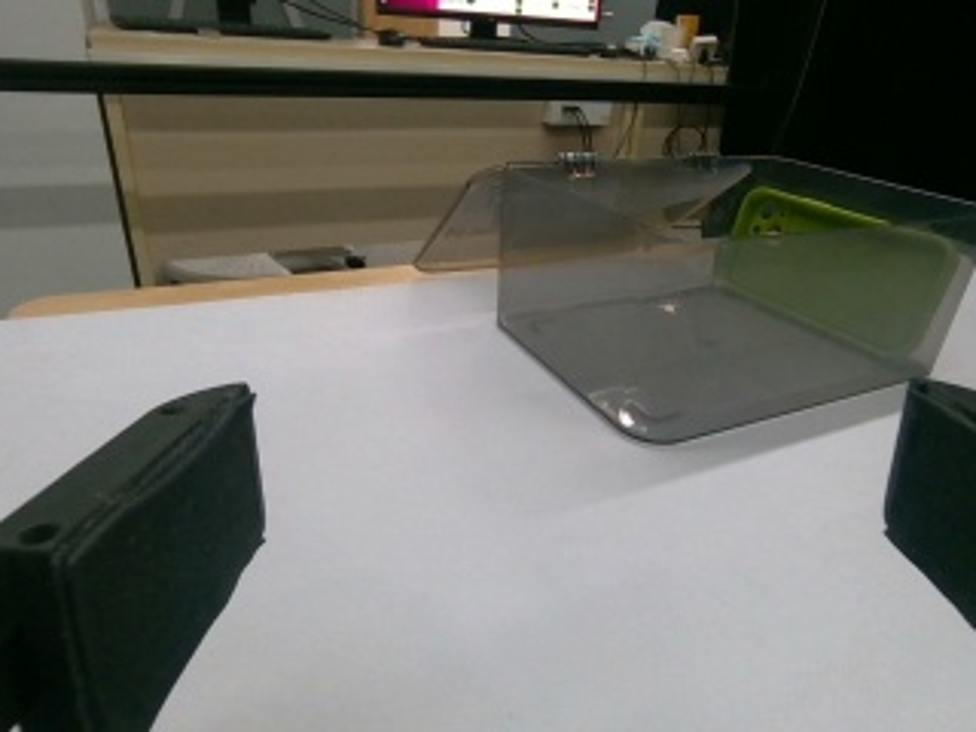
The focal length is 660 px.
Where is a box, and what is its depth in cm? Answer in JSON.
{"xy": [730, 288], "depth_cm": 27.7}
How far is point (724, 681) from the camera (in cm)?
19.3
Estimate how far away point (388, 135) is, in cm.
143.8
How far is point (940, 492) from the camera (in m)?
0.084
